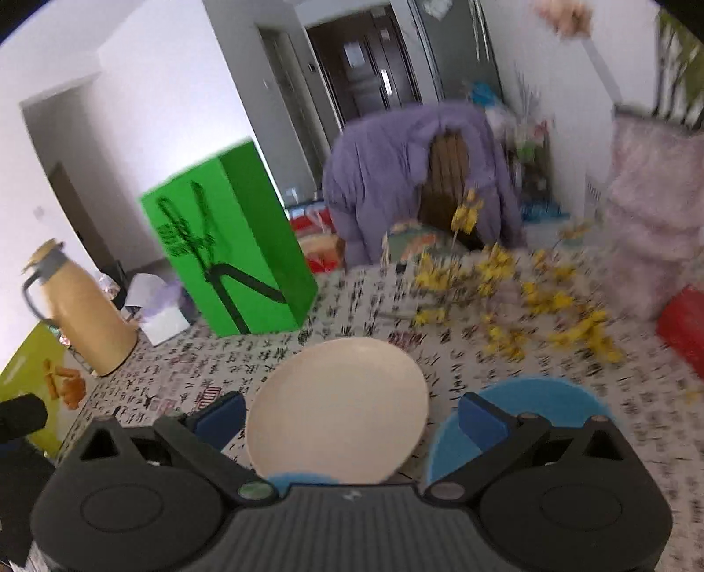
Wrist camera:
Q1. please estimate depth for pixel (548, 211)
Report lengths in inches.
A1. 57.7

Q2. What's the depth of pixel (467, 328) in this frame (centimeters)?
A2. 40.3

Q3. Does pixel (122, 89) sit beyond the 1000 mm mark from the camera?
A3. yes

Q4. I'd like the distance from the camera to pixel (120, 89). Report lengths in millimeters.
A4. 2044

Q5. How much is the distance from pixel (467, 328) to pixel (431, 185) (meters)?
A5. 0.703

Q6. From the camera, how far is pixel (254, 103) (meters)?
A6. 2.373

